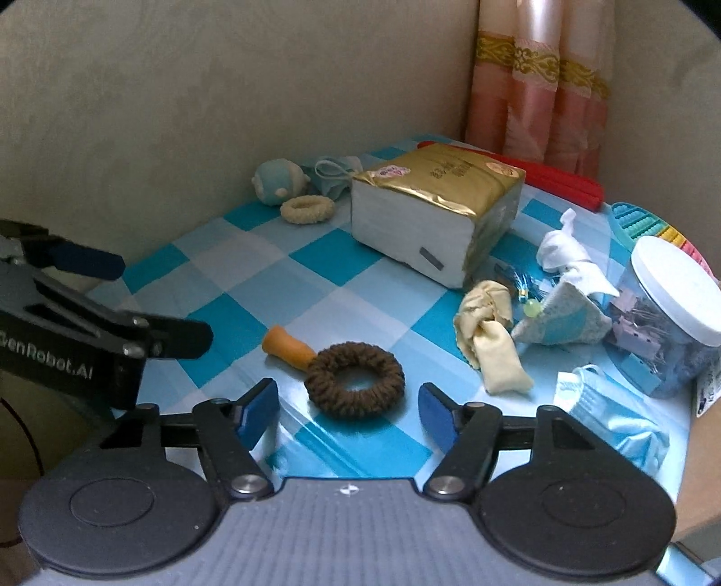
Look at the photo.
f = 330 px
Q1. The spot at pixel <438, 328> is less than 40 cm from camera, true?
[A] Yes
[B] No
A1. A

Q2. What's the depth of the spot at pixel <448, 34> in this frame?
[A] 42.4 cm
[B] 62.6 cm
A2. A

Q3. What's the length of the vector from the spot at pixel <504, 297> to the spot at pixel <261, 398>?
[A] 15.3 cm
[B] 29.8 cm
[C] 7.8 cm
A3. A

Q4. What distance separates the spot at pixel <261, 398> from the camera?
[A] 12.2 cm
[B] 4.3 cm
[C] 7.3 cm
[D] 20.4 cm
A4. A

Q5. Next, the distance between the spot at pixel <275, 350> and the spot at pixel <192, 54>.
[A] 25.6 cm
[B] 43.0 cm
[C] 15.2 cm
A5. A

